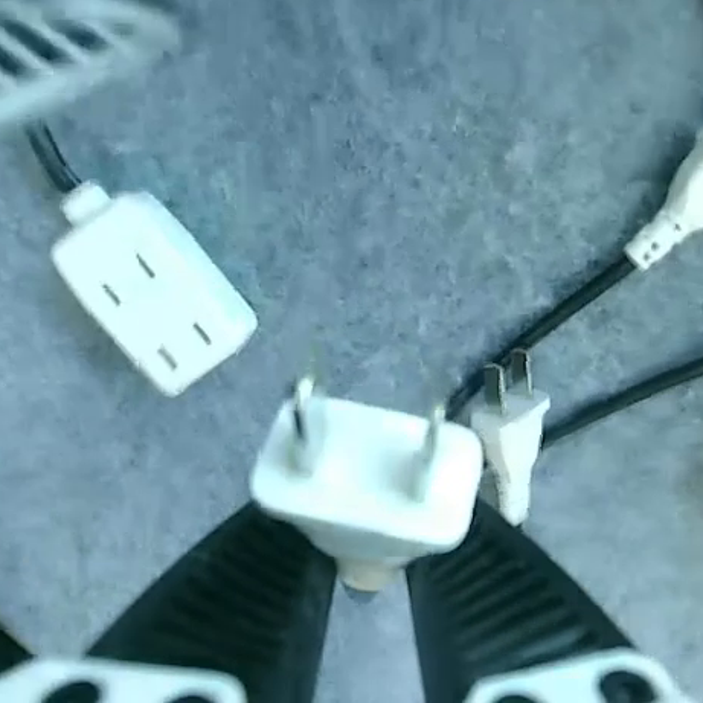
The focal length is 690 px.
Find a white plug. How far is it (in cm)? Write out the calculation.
Location: (138, 272)
Edges: (70, 193), (218, 363)
Size in the image = √((218 - 70)² + (363 - 193)²) = 225 px
True size ≈ 5.7 cm
Distance from the camera = focal length × true size / size in the image = 690 × 5.7 / 225 = 17.5 cm
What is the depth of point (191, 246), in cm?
18.5
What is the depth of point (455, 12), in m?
0.180
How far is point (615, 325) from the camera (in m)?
0.203
